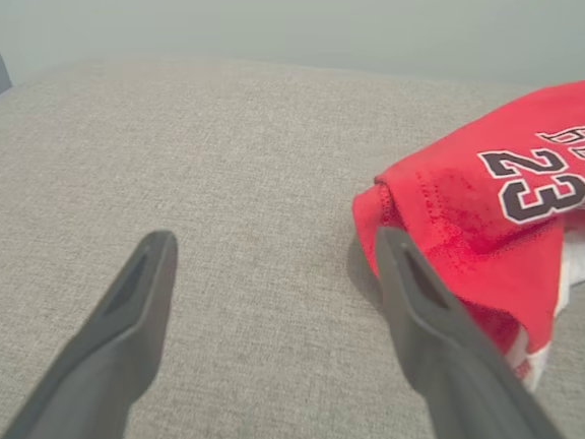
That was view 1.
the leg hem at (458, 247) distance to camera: 7.7 inches
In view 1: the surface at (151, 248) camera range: 3.8 inches
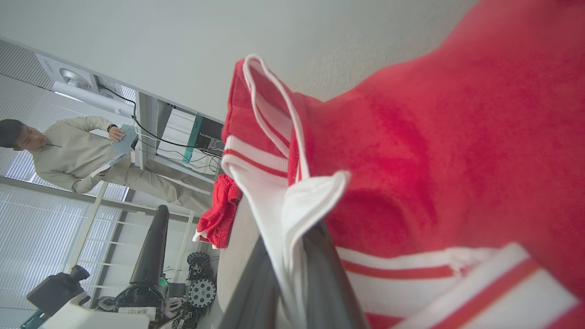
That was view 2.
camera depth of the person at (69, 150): 60.5 inches
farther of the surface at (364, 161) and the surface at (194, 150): The surface at (194, 150)
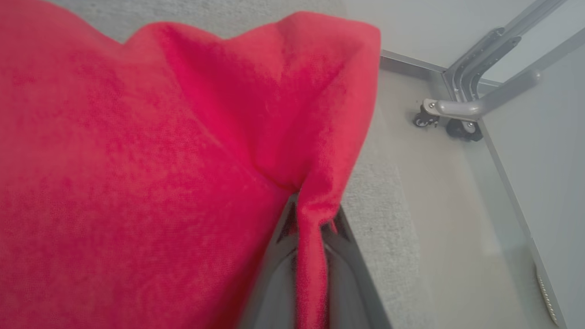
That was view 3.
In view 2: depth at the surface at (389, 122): 5.2 inches
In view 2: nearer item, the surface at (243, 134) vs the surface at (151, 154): The surface at (243, 134)
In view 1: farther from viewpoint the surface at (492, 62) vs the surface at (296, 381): The surface at (492, 62)
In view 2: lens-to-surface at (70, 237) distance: 82.1 inches
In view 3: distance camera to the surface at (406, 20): 24.6 inches
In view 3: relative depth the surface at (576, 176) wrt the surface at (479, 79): -11.8 inches
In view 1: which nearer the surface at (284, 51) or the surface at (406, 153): The surface at (406, 153)
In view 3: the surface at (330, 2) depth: 8.6 inches
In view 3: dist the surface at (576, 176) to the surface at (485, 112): 9.8 inches
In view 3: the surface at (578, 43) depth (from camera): 20.5 inches
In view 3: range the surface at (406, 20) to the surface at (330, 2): 19.8 inches
